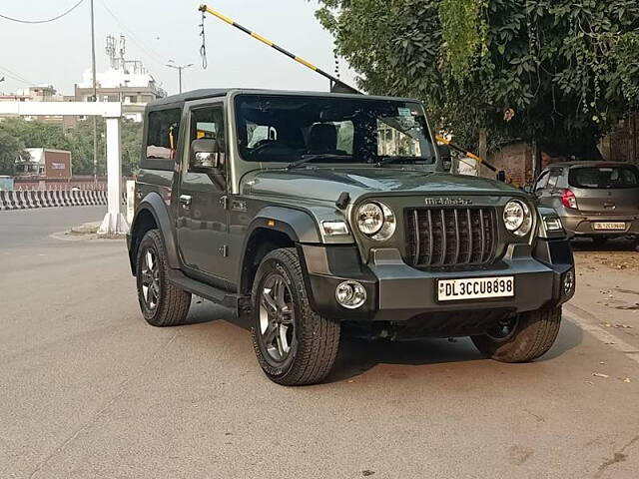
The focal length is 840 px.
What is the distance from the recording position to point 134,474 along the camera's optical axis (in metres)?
3.89

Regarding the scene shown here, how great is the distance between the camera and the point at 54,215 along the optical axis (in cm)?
3266

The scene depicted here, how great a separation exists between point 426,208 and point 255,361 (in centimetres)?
191

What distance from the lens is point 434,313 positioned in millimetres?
4973

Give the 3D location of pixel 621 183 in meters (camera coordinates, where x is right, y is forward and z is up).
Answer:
(5.06, 14.09, 0.94)

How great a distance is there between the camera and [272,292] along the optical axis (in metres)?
5.54

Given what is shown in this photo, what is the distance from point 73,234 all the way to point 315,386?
17020 mm

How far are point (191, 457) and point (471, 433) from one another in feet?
4.84

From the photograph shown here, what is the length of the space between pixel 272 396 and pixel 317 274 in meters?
0.86

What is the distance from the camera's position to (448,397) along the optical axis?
517cm

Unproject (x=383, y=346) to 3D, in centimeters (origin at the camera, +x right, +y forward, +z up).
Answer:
(51, 671, -85)

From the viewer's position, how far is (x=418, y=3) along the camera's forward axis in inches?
532

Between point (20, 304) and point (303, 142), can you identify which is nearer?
point (303, 142)

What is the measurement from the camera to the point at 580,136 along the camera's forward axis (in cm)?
2033

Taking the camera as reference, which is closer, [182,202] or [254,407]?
[254,407]

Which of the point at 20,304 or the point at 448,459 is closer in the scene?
the point at 448,459

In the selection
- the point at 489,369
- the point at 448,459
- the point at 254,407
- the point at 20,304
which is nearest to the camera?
the point at 448,459

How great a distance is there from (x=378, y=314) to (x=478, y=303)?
0.62 metres

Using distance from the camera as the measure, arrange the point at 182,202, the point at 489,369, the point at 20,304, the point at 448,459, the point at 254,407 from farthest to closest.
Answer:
1. the point at 20,304
2. the point at 182,202
3. the point at 489,369
4. the point at 254,407
5. the point at 448,459

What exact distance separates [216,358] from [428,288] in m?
2.13

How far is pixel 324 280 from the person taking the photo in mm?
4891

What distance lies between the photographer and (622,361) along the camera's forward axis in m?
6.20

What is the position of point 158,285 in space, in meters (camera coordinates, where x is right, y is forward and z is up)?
(-1.44, 7.54, -0.42)
